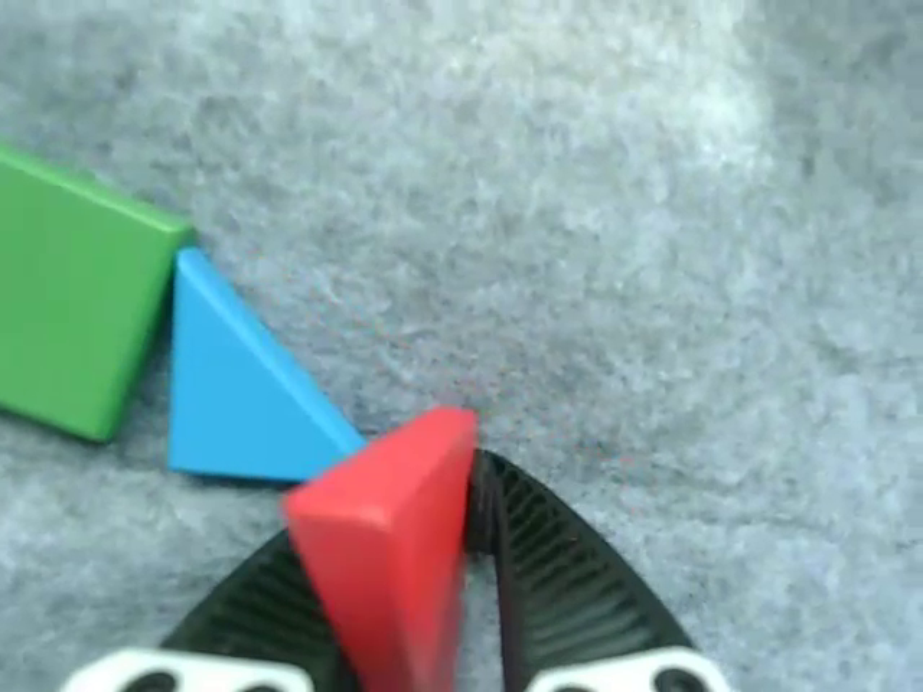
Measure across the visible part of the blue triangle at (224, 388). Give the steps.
Physical span ~ 1.9 cm
Edges: (169, 437), (277, 343)
Span in the image = sqrt((277 - 169)**2 + (437 - 343)**2) = 143 px
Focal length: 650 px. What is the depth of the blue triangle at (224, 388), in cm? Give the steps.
Depth = focal length * physical span / span in the image = 650 * 1.9 / 143 = 8.6 cm
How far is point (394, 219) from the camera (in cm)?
9.8
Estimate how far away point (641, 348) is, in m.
0.11
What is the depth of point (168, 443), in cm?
9.6
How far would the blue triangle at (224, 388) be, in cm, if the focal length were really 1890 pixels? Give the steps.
Depth = focal length * physical span / span in the image = 1890 * 1.9 / 143 = 25.1 cm
